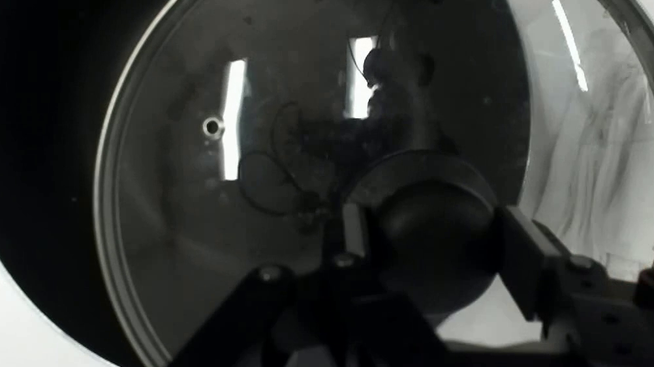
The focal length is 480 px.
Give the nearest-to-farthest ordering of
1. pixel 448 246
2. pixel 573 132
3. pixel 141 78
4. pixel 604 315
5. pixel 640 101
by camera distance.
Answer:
pixel 604 315
pixel 448 246
pixel 141 78
pixel 640 101
pixel 573 132

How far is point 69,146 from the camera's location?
0.283m

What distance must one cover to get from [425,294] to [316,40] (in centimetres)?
12.2

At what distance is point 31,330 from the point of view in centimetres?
33.5

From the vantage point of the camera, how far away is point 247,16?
0.696 ft

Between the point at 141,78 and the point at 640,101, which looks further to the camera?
the point at 640,101

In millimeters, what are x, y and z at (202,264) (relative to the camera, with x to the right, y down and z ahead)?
(-57, 37, 222)

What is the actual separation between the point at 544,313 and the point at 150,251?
163 millimetres

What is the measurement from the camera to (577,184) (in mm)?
327

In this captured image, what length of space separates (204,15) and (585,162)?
26.1 centimetres

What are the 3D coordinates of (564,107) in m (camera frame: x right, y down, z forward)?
(0.166, -0.053, 0.330)

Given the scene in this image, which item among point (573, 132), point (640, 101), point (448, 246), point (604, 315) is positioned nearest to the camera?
point (604, 315)

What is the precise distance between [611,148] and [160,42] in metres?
0.275

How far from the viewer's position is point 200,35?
21.0 cm

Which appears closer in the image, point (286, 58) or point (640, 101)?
point (286, 58)

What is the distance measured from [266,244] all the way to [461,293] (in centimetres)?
9.7

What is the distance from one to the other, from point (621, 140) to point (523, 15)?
0.347ft

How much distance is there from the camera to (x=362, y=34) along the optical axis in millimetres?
216

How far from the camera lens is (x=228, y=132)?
0.711 feet

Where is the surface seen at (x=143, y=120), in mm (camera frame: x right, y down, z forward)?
(-80, -27, 211)

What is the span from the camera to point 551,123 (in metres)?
0.334

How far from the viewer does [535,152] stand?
0.337 metres
